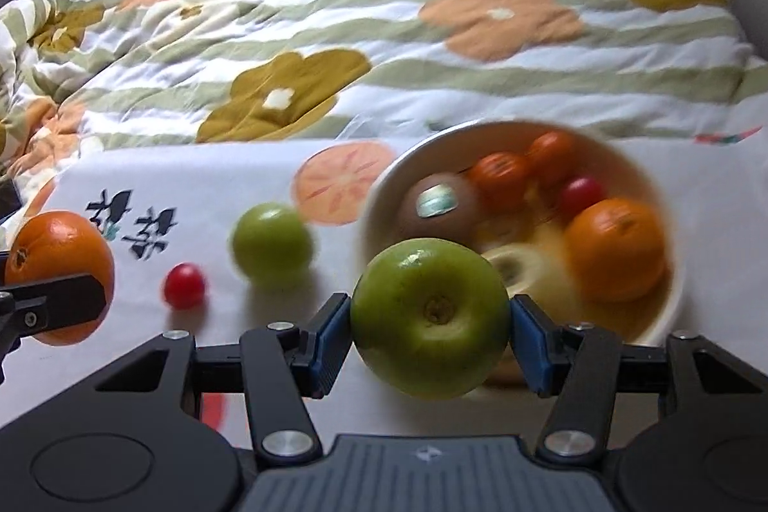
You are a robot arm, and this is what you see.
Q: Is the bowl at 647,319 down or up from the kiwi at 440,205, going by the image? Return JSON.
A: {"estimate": "down"}
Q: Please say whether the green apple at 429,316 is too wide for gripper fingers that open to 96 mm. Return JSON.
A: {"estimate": false}
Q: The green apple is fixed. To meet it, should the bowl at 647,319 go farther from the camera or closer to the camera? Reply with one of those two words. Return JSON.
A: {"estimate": "closer"}
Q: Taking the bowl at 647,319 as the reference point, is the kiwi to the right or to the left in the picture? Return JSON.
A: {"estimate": "left"}
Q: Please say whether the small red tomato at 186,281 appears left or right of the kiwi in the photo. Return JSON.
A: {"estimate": "left"}
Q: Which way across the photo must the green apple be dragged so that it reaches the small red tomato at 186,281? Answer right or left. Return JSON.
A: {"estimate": "left"}
